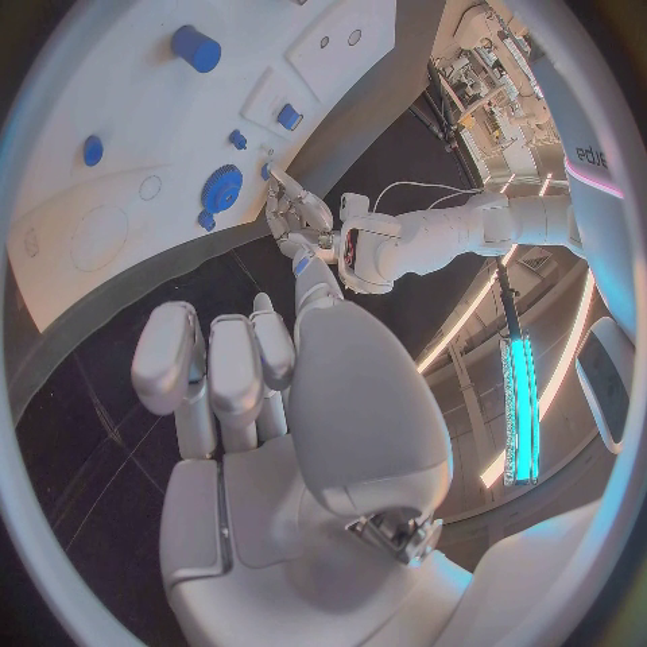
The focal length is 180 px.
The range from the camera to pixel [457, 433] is 210 centimetres.
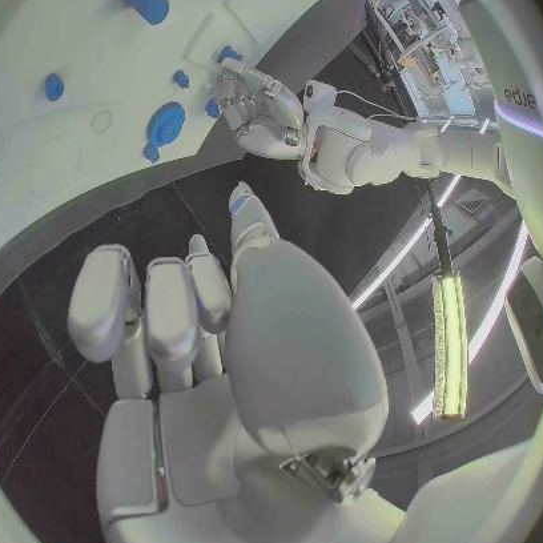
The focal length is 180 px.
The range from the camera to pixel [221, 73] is 20 centimetres.
